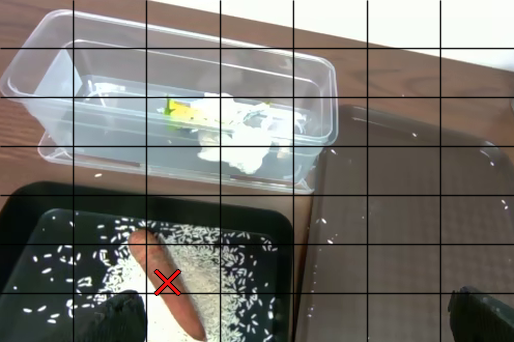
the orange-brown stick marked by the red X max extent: 5 in
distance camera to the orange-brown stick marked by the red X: 12 in
